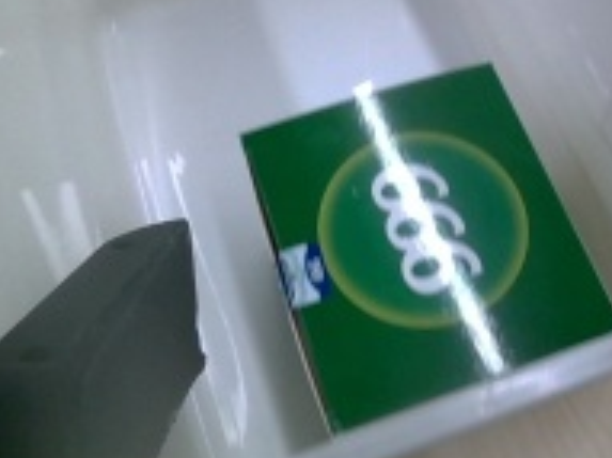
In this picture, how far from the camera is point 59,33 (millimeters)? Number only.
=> 257
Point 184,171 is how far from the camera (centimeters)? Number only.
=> 27.4
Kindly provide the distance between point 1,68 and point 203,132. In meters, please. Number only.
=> 0.089
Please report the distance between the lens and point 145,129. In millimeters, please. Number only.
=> 282
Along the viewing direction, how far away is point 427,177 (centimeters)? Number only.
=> 18.1
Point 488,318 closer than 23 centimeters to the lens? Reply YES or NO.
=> YES
